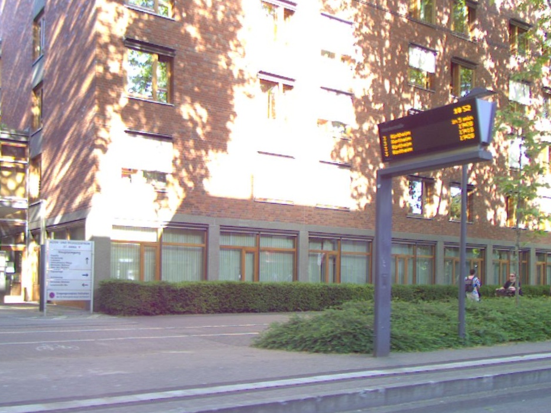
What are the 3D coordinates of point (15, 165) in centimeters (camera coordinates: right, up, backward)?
(-1254, 200, -2696)

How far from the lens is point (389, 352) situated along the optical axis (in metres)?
9.21

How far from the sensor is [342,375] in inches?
269

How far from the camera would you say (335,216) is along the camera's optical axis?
85.9 feet

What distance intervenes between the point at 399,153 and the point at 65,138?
15271mm

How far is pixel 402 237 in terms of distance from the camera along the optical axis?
1145 inches

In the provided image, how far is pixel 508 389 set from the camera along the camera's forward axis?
7.67 m

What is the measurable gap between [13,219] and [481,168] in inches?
944

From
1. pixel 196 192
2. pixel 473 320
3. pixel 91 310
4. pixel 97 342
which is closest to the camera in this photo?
pixel 97 342

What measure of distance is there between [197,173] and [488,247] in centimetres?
1870

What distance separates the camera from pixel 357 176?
27262mm

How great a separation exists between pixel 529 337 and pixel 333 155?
1491 cm

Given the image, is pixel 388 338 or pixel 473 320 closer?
pixel 388 338

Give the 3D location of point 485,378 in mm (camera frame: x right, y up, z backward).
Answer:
(2607, -2110, -7707)

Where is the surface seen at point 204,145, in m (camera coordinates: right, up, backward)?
(-2.70, 2.18, -22.01)

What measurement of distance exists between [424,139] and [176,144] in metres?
13.6

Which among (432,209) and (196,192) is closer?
(196,192)

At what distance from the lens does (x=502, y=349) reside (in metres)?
9.99

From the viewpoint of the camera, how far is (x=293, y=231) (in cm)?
2475

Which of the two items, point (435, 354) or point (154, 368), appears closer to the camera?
point (154, 368)

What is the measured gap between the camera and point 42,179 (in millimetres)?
23139

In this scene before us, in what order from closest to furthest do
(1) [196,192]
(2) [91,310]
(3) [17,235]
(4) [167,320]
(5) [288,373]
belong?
(5) [288,373] → (4) [167,320] → (2) [91,310] → (1) [196,192] → (3) [17,235]

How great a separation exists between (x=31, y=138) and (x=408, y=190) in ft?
59.5
